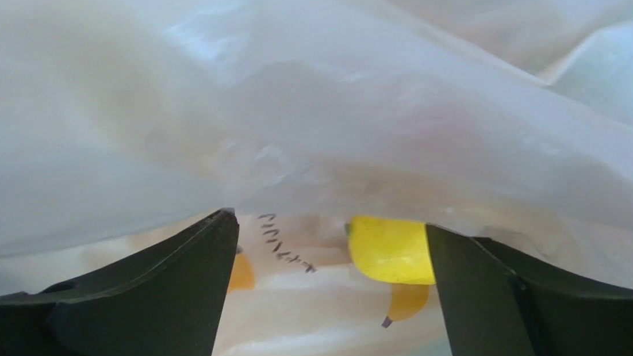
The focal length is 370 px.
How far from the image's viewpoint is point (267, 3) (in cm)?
19.0

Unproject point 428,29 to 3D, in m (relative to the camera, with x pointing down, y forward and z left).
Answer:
(-0.082, 0.200, -0.061)

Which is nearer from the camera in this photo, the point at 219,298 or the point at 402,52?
the point at 219,298

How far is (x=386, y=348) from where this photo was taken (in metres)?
0.206

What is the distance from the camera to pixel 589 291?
6.3cm

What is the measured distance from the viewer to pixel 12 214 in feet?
0.621

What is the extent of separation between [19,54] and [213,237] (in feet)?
0.494

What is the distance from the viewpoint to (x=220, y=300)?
5.17 inches

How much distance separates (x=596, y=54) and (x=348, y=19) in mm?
144

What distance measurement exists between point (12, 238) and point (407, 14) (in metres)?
0.234

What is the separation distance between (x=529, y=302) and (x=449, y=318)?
0.054m

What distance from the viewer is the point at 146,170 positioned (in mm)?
202

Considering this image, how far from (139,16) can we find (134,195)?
0.092m

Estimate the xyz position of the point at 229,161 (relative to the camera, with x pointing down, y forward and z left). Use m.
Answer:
(-0.009, 0.205, 0.047)

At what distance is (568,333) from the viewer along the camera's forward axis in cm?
5.8

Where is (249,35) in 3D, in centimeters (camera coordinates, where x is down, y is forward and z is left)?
(-7.4, 19.3, 3.5)

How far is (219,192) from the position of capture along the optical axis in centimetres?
20.8

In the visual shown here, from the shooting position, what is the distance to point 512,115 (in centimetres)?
19.9

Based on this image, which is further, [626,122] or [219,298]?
[626,122]

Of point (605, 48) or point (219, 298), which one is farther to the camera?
point (605, 48)

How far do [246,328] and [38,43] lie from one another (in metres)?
0.178
